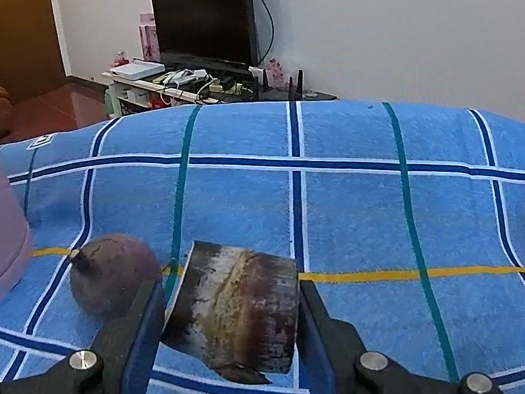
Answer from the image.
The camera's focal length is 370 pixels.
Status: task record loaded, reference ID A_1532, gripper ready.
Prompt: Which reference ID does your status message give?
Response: The reference ID is A_1532.

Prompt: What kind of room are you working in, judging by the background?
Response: It looks like a room in a home, with a television on a low stand against a pale wall.

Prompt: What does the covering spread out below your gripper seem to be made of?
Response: It seems to be made of woven fabric.

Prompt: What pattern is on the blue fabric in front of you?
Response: Crossing stripes, like a large plaid

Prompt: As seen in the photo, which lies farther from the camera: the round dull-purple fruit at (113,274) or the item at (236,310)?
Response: the round dull-purple fruit

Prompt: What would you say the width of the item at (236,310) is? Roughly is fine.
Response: 35 mm

